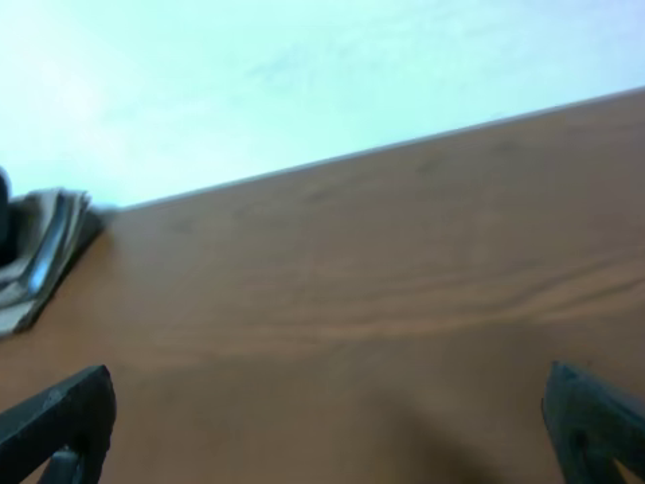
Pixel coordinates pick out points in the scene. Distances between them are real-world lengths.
- Between point (421, 133) and point (341, 93), what's the distance? Reply in plain English.
- It comes to 4.4 inches.
- what depth is point (399, 342) at
Reply in plain English.
- About 12.1 inches from the camera.
- Please compute the straight-line distance between point (190, 26) and point (561, 211). Reply in plain English.
- About 18.1 inches.
- How far do you reckon point (399, 342) is from point (12, 295)? Reply in plain English.
- Roughly 16.8 inches.
- For this image, is point (421, 133) less than 10 inches away from the camera? Yes or no?
- no
- Quick one: point (190, 26) nearer the lens than point (561, 211)? Yes or no?
- no
